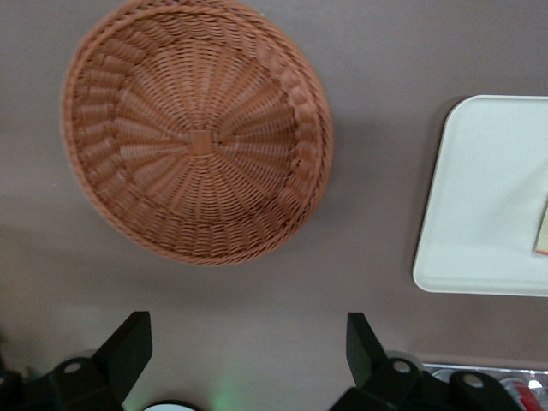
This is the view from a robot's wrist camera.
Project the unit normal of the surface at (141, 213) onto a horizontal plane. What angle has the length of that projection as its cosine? 35 deg
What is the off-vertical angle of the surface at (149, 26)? 31 deg
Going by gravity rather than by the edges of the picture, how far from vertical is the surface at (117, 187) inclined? 33 deg
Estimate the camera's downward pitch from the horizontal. 66 deg
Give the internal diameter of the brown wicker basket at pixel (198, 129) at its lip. 27 cm
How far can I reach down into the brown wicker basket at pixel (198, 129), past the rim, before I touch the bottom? 5 cm
